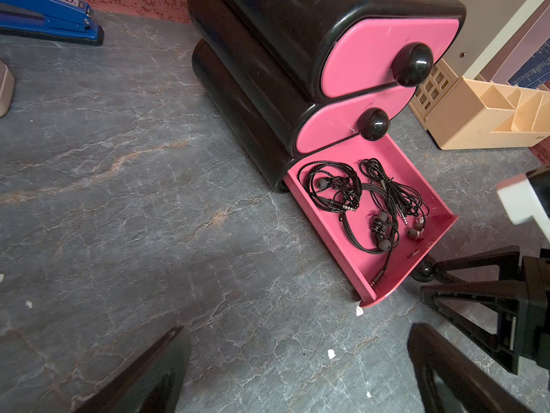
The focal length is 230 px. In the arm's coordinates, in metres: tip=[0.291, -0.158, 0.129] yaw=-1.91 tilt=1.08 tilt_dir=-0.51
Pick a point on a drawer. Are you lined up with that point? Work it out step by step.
Drawer: pixel (409, 171)
Where the gripper would land, going straight down: (256, 353)
Offset right in the picture ~ 0.182 m
Offset up in the picture ~ 0.198 m
Picture right, in the arm's axes = (cos(yaw), sin(yaw)) = (cos(-1.91), sin(-1.91)) = (-0.333, -0.943)
Picture up, in the arm's axes = (-sin(yaw), cos(yaw)) = (0.943, -0.333)
Move = offset right * picture right + offset up * picture up = 0.182 * (-0.333, -0.943) + 0.198 * (0.943, -0.333) = (0.126, -0.238) m
Target = tip + move = (0.291, -0.158) + (0.126, -0.238) = (0.417, -0.396) m
Length of the move = sqrt(0.126**2 + (-0.238)**2) = 0.269 m
Lined up (within 0.02 m)? 0.269 >= 0.02, so no
